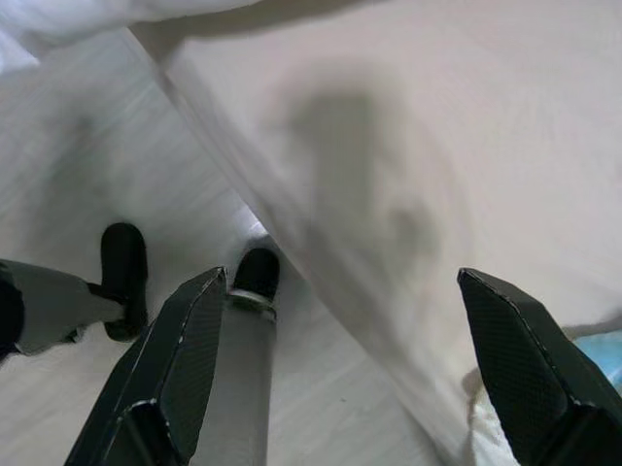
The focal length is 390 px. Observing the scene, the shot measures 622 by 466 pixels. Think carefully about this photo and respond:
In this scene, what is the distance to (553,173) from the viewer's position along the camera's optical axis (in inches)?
8.88

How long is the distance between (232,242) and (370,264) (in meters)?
0.438

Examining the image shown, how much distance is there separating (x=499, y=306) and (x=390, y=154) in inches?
6.08

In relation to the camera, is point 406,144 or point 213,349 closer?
point 213,349

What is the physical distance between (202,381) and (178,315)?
0.056 ft

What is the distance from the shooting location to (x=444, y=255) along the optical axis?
23.6cm

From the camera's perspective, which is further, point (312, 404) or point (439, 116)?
point (312, 404)

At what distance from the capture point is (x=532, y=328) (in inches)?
3.08

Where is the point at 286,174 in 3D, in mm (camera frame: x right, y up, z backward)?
(-15, 33, -245)

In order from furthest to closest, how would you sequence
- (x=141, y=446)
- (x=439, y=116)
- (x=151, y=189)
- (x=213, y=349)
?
(x=151, y=189) > (x=439, y=116) > (x=213, y=349) > (x=141, y=446)

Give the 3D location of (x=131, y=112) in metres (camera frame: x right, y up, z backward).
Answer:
(-0.283, 0.183, -0.620)

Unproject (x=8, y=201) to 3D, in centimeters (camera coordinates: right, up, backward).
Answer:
(-51.8, 4.4, -67.1)

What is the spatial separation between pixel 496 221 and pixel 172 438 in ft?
0.704

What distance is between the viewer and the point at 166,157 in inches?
24.86

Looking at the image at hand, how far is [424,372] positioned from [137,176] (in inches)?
22.01

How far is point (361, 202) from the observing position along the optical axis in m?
0.238

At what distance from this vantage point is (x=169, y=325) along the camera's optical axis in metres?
0.080

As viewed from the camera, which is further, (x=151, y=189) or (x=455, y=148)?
(x=151, y=189)

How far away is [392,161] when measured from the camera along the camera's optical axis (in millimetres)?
232

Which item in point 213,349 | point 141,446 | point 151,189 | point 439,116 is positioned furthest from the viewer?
point 151,189

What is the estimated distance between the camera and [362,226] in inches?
9.48

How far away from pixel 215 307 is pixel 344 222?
15.0 centimetres

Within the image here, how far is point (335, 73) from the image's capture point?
22.3 cm
